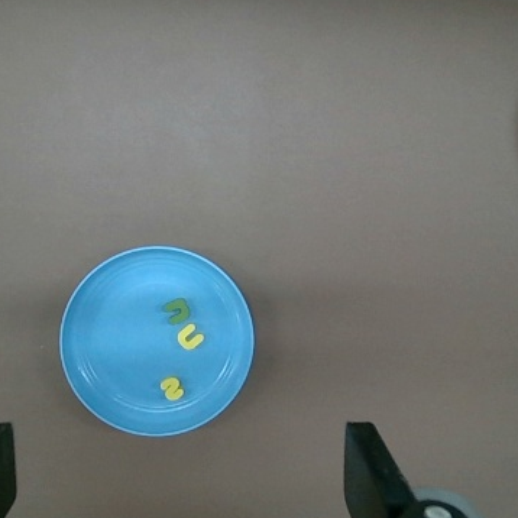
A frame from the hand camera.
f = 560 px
**Distance of the blue plate seen at (141, 301) from the lens? I need it in inches.**
23.2

**What left-right shift would put the TCP in line with the blue plate seen at (141, 301)? I need it in inches.**
left by 2.8

